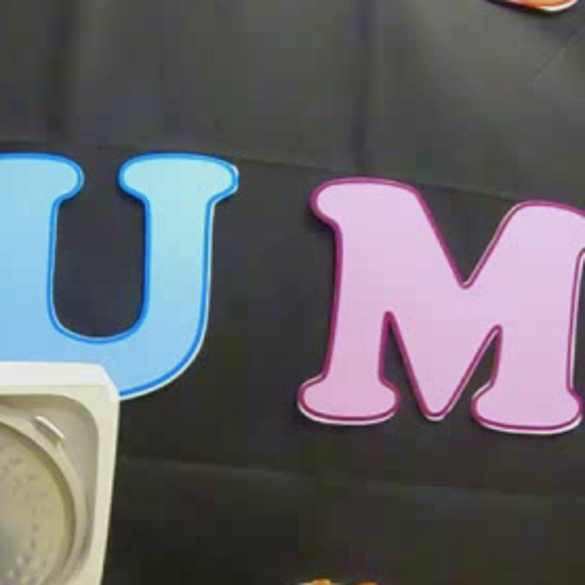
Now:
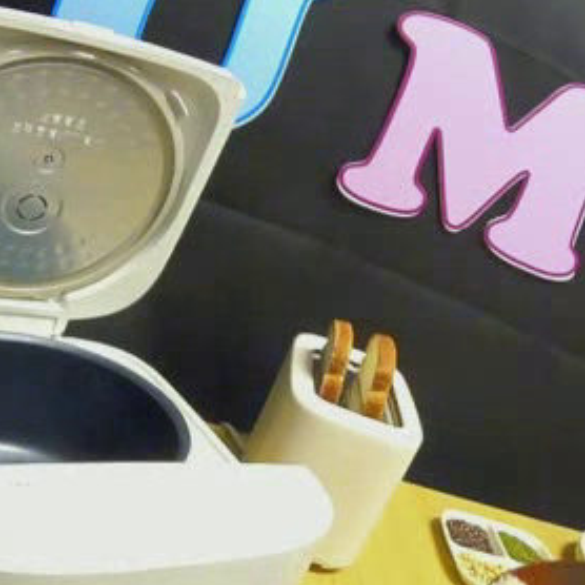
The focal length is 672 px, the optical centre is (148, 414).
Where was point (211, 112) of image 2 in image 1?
[88, 424]
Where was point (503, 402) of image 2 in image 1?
[545, 568]
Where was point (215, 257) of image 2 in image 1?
[200, 515]
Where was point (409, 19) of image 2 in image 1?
[322, 194]
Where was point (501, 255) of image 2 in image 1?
[497, 426]
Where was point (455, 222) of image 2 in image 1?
[436, 408]
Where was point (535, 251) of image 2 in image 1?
[531, 407]
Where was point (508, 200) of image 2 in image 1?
[486, 365]
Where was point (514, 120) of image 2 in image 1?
[467, 273]
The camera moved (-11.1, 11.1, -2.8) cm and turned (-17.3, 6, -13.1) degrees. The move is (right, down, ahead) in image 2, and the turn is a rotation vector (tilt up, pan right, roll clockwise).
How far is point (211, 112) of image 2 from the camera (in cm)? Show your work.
In image 1: (88, 424)
Lens distortion: too large to triangulate
Depth ~ 43.4 cm
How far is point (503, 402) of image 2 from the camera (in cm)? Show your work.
In image 1: (545, 568)
Lens distortion: too large to triangulate
Depth ~ 83.3 cm
